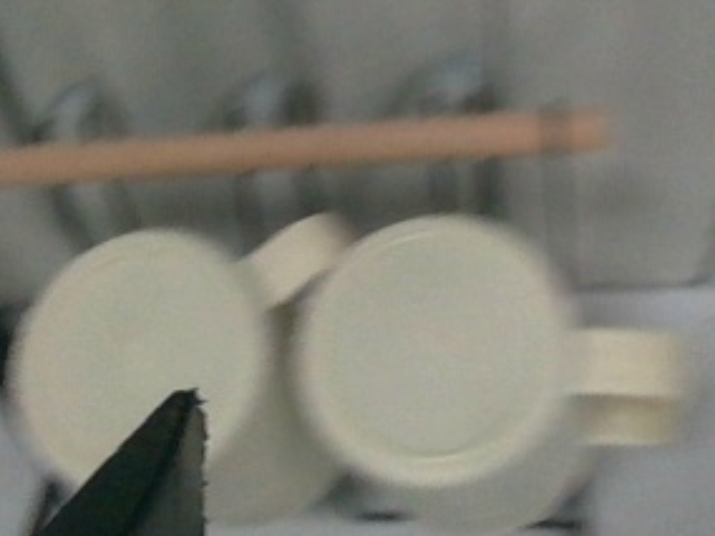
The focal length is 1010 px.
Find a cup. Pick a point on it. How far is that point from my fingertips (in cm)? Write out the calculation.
Where the fingertips would meet: pixel (464, 400), depth ≈ 10.0 cm
Cup: pixel (449, 378), depth ≈ 25.4 cm
Forward = object depth - fingertip depth = 25.4 - 10.0 = 15.4 cm
Right of the fingertips ≈ 0.8 cm
Down from the fingertips ≈ 2.9 cm
Total distance = √(forward² + right² + down²) = √(15.4² + 0.8² + 2.9²) = 15.7 cm
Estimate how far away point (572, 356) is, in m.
0.25
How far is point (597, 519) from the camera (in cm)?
37.5
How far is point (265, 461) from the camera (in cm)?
28.2
